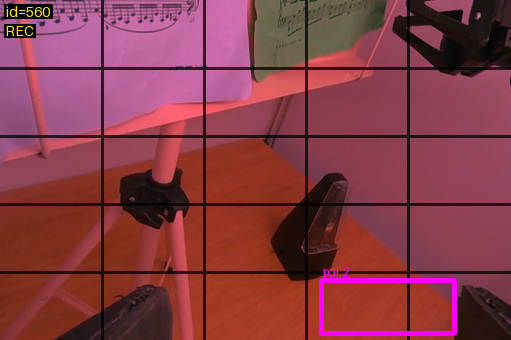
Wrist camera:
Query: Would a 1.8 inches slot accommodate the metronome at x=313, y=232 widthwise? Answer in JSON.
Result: {"answer": false}
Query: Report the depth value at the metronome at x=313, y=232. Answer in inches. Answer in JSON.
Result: {"answer_in": 26.8}
